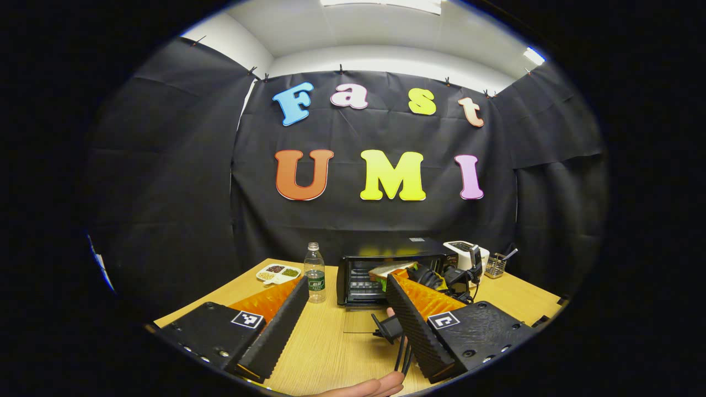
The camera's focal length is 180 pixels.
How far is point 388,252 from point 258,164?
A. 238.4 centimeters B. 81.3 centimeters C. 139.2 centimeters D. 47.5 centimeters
B.
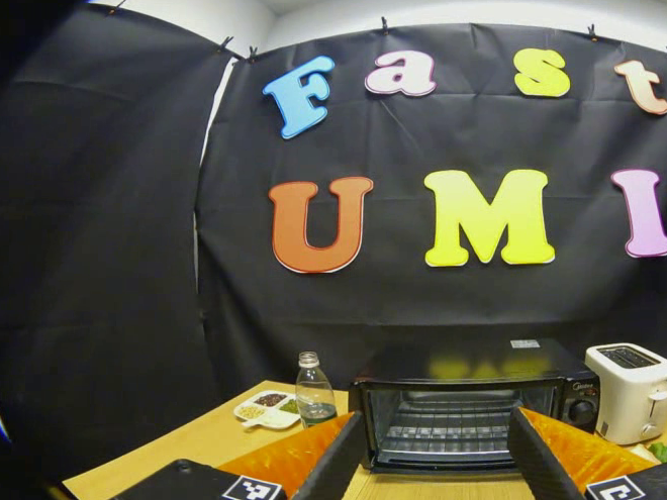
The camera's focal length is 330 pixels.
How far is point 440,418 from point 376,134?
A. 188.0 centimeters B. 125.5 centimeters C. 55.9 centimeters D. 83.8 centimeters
D.
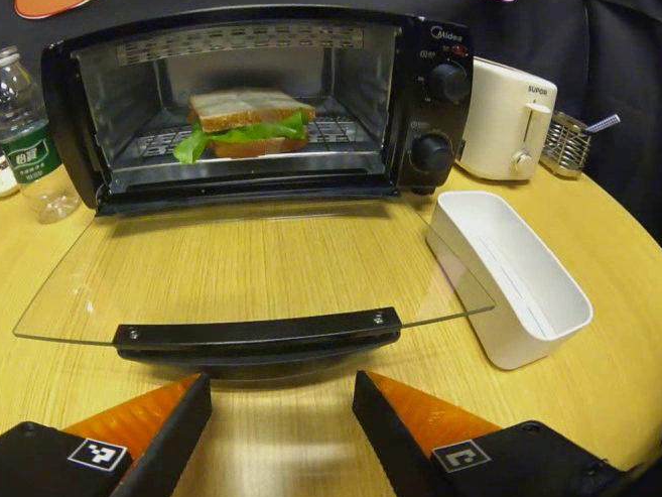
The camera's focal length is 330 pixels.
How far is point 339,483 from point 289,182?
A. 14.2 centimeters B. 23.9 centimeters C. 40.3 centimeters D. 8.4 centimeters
B.
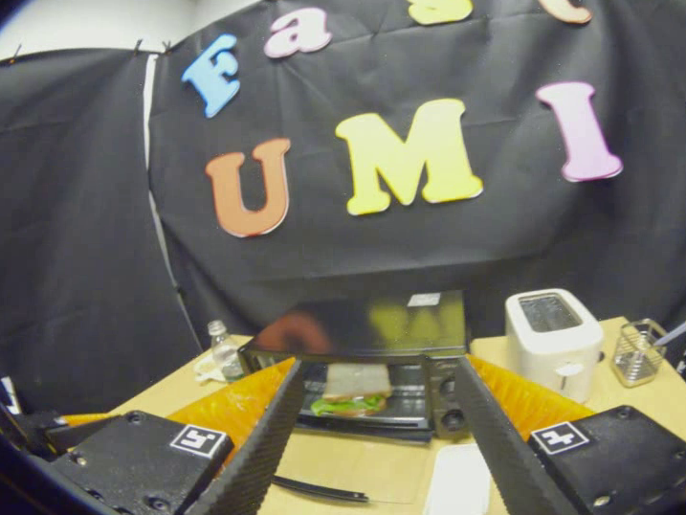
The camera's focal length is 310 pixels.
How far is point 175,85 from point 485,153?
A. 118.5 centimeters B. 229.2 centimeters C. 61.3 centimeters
A.
